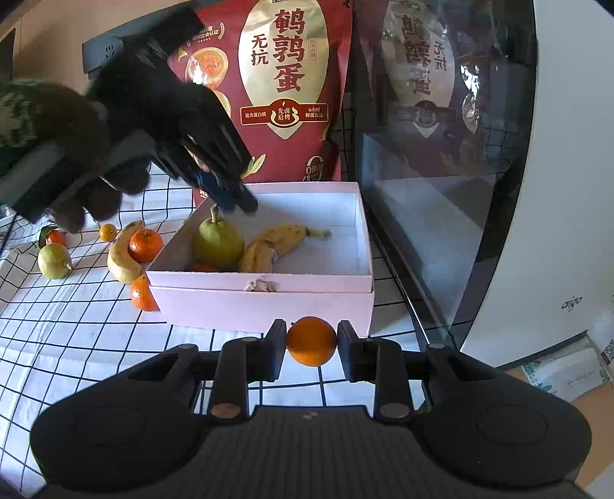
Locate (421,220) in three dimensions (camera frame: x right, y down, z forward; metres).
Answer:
(0.093, -0.030, 0.230)

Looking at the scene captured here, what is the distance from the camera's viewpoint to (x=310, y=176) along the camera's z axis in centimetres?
39.0

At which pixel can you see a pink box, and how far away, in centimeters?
[265, 303], 22.8 centimeters

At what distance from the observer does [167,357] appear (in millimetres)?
75

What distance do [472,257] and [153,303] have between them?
284 millimetres

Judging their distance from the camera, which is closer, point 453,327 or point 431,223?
point 453,327

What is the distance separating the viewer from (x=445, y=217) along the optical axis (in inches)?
7.09

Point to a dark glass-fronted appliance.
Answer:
(442,153)

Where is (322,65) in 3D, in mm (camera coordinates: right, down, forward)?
(14, -246, 310)

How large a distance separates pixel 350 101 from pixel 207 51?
222 mm

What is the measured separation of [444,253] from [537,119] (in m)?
0.120

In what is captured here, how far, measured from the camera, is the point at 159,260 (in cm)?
24.1

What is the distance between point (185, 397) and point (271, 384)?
0.160 metres

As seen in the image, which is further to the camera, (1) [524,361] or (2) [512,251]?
(1) [524,361]

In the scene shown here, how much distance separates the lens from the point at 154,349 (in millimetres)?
233

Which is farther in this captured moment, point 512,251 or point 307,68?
point 307,68

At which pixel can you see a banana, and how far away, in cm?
(274, 246), 31.6 cm

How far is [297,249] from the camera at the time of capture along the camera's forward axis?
354 millimetres

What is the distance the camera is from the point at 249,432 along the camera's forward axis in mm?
49

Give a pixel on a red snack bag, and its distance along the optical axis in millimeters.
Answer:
(284, 88), 323 millimeters

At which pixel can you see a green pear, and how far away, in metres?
(218, 242), 0.288 metres

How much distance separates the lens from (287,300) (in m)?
0.224
